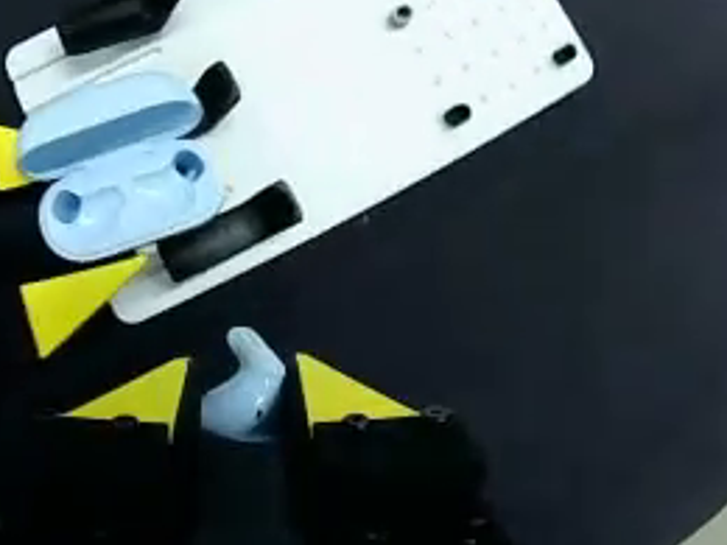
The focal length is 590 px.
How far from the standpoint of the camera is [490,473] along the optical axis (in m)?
0.31

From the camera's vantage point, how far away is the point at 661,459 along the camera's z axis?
1.110 ft

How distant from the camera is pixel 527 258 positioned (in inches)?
12.31

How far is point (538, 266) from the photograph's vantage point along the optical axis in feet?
1.03

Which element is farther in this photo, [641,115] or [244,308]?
[641,115]

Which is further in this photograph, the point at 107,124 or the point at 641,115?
the point at 641,115

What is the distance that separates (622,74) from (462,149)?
123 millimetres

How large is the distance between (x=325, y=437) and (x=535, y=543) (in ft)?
0.93

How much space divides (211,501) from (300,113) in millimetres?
204

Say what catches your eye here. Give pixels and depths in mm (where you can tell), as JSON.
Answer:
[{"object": "open earbud case", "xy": [116, 163], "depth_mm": 137}, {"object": "small pale earbud", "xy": [250, 403]}, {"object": "white board", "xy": [378, 46], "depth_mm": 290}]

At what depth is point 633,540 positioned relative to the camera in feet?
1.11

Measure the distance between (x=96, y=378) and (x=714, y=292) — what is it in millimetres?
369

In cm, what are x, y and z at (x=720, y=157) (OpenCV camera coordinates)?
(24.2, -6.2, 34.1)

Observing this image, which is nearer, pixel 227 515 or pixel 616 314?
pixel 227 515

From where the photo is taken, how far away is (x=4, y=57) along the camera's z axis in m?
0.25

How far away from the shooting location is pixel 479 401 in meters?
0.31

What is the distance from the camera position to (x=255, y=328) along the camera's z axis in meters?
0.28

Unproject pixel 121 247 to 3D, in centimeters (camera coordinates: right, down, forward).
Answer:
(-6.0, -0.5, 14.0)
